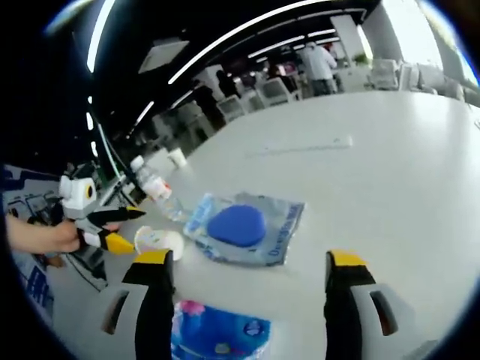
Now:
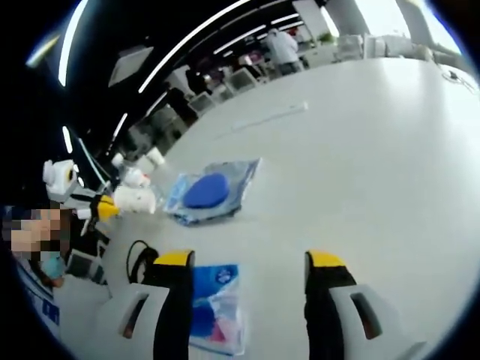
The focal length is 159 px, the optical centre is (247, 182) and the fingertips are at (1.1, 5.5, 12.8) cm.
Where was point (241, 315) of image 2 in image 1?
out of view
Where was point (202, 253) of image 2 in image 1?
[229, 297]
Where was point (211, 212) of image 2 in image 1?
[244, 255]
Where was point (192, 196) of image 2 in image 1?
[219, 225]
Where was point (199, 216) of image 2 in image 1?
[227, 254]
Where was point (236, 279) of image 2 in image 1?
[268, 336]
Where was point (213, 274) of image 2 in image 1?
[240, 323]
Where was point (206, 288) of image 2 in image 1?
[230, 335]
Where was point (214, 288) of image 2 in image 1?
[240, 338]
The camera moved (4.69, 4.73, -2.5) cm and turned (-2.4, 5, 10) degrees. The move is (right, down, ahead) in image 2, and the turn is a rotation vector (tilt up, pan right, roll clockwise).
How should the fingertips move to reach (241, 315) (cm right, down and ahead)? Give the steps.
Match in image 1: out of view, so can't triangulate
Depth by eye: about 11.5 cm
Right of the camera: about -0.6 cm
Down from the camera: about 13.0 cm
Offset = (right, down, depth) - fingertips = (-0.6, 13.0, 11.5) - (1.1, 5.5, 12.8) = (-1.7, 7.5, -1.3) cm
Between the fingers? no
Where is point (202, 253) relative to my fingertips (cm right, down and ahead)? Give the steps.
Match in image 1: (229, 297)
Lens distortion: too large to triangulate
Depth by eye: about 19.6 cm
Right of the camera: about -6.1 cm
Down from the camera: about 9.6 cm
Offset = (right, down, depth) - fingertips = (-6.1, 9.6, 19.6) - (1.1, 5.5, 12.8) = (-7.2, 4.1, 6.8) cm
Between the fingers? no
